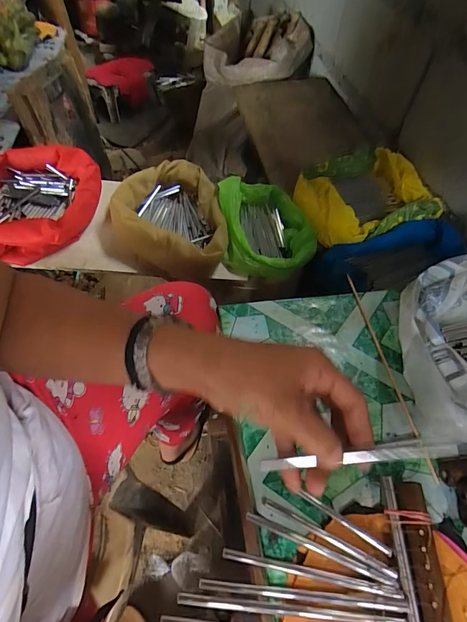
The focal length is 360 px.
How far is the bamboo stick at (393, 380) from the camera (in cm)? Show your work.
Edges: (347, 276), (438, 483)
Actual size ≈ 25.9 cm
Apparent size = sqrt((438 - 347)^2 + (483 - 276)^2) = 226 px
Depth = focal length * actual size / apparent size = 360 * 25.9 / 226 = 41.3 cm
